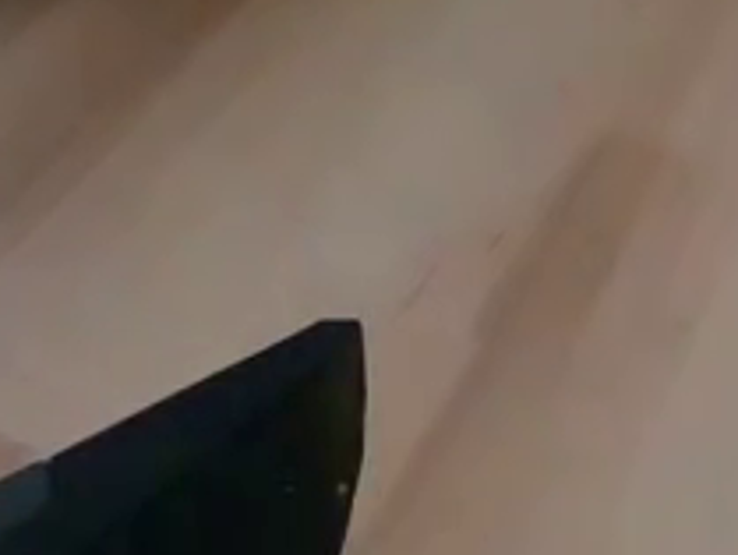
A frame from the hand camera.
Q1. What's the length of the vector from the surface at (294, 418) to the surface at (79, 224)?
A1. About 8.7 inches

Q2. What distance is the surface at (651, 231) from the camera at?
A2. About 11.2 inches

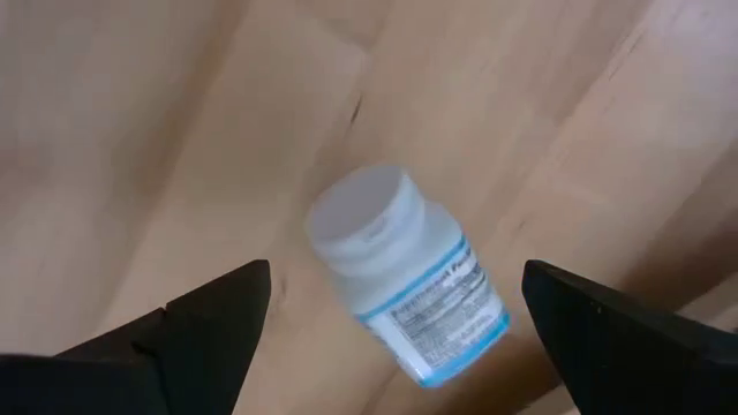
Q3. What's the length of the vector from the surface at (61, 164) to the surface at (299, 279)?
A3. About 3.5 inches

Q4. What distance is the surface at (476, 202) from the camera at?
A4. About 6.6 inches

